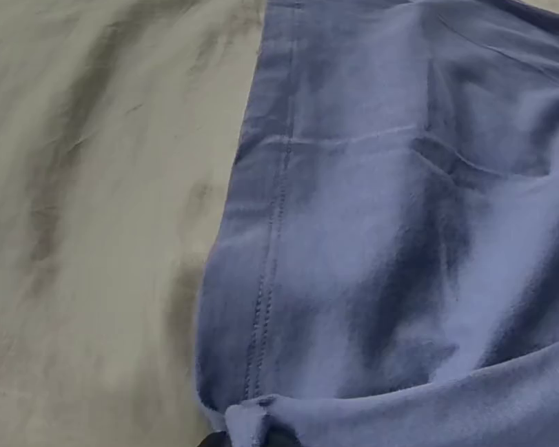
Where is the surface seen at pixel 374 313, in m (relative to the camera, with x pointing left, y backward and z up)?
(-0.034, -0.132, -0.031)

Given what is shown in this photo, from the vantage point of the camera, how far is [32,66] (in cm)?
18.2

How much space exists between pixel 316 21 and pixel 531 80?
0.155 meters

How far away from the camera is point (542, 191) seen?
176 millimetres

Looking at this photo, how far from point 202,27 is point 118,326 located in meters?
0.177

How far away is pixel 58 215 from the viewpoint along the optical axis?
0.460 ft

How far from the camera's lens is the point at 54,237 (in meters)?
0.136

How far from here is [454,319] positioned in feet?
0.461

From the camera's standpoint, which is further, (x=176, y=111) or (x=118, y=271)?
(x=176, y=111)

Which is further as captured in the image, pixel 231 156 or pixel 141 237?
pixel 231 156

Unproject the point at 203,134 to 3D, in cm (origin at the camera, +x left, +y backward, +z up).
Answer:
(3.3, -16.7, 3.9)

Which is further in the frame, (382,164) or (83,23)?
(83,23)

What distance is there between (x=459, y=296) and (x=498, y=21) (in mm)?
251

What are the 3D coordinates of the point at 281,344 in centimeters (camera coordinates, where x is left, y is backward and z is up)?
(-0.1, -12.3, -3.9)

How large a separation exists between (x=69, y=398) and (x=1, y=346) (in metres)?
0.034

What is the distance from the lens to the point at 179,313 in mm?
126

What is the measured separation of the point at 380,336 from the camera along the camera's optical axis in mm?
131

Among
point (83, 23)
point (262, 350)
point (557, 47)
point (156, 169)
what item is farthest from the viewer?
point (557, 47)

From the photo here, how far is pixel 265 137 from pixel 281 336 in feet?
0.287

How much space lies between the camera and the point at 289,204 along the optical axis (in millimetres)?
153

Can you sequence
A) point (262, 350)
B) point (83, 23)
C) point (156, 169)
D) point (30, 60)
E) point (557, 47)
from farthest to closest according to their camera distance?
point (557, 47)
point (83, 23)
point (30, 60)
point (156, 169)
point (262, 350)

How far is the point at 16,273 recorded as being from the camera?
0.409ft

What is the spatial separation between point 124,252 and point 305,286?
0.067m
